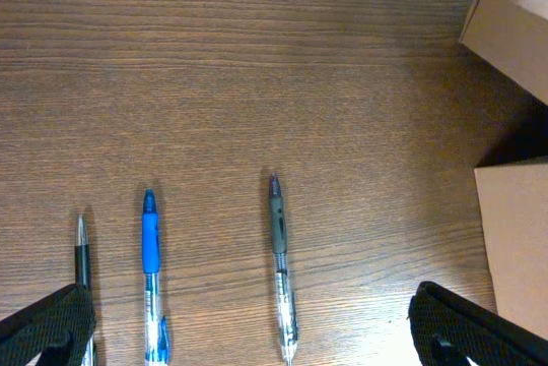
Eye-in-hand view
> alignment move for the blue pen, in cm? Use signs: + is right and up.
[-6.9, -13.1]
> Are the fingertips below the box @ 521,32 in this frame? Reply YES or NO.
YES
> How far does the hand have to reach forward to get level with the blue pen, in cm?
8.5
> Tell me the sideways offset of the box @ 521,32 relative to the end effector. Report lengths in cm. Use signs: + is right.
+16.5
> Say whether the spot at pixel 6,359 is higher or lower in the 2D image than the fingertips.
lower
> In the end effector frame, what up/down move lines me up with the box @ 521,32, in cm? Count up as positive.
+6.8
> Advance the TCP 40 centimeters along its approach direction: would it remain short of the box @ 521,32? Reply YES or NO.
NO
